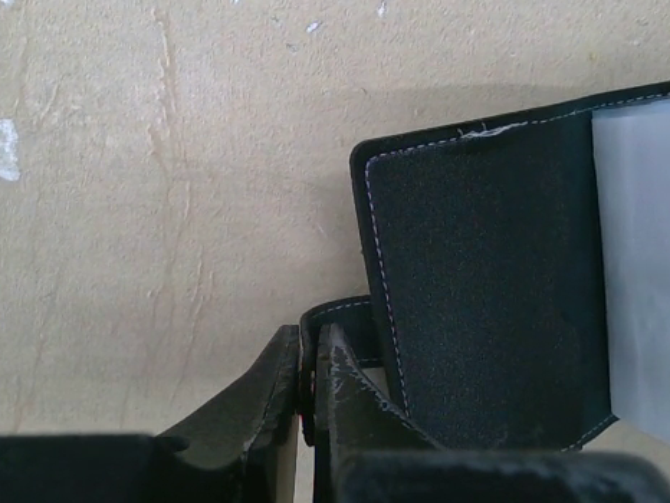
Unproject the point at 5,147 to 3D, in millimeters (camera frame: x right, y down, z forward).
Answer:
(-96, -30, 162)

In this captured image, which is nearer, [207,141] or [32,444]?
[32,444]

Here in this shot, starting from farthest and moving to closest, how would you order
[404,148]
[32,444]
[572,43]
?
1. [572,43]
2. [404,148]
3. [32,444]

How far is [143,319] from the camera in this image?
0.174 meters

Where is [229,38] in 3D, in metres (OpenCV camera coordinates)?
(-0.030, -0.060, 0.157)

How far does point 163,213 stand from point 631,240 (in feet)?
0.439

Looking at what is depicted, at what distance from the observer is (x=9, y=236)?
168 mm

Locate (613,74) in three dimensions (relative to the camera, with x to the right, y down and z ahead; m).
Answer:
(0.082, -0.052, 0.161)

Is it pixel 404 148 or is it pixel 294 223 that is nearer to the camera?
pixel 404 148

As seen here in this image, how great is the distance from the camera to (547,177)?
6.01 inches

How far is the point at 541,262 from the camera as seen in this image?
6.13 inches

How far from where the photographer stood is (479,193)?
0.146m

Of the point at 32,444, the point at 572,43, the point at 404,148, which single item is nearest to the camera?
the point at 32,444

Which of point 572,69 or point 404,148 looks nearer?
point 404,148

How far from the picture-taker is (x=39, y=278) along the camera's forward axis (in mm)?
171

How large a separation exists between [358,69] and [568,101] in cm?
6.1

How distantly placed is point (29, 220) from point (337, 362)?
112mm

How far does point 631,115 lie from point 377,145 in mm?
70

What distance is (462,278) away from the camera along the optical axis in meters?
0.148

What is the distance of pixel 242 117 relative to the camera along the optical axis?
0.530 ft

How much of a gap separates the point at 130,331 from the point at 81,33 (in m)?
0.088

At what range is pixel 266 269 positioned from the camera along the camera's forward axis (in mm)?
172

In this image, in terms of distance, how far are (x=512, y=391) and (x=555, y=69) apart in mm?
94
